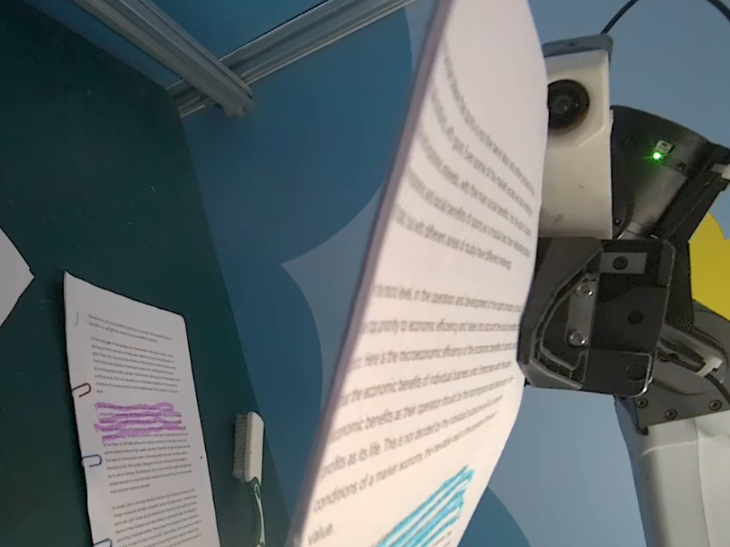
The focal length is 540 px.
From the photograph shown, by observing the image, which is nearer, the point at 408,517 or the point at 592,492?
the point at 408,517

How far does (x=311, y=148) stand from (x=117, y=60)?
0.904 feet

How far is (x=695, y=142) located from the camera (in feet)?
1.090

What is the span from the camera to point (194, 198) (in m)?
0.714

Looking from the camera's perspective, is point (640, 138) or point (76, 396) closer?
point (640, 138)

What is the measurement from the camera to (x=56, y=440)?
1.159 feet

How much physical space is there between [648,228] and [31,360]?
0.398m

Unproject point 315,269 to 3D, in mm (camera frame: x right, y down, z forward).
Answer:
(-77, 0, 790)

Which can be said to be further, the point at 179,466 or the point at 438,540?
the point at 179,466

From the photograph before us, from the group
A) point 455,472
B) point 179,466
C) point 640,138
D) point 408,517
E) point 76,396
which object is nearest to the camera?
point 408,517

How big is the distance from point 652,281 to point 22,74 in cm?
47.3

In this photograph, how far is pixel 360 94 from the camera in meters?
0.777

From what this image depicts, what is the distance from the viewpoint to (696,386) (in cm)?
34.9

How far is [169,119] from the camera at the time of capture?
69.9 cm

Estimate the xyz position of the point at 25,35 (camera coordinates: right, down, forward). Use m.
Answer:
(-0.297, -0.194, 0.458)

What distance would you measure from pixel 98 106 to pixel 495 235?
0.536m

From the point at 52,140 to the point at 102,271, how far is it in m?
0.113

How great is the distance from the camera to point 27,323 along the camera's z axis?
361 mm

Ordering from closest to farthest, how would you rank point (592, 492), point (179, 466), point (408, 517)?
point (408, 517) → point (179, 466) → point (592, 492)

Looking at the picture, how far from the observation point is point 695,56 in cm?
73.0

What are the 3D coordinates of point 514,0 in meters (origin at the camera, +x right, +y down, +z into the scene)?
(0.023, -0.042, 0.108)

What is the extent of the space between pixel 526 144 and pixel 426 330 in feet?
0.180

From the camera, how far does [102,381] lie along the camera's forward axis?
42.2 cm
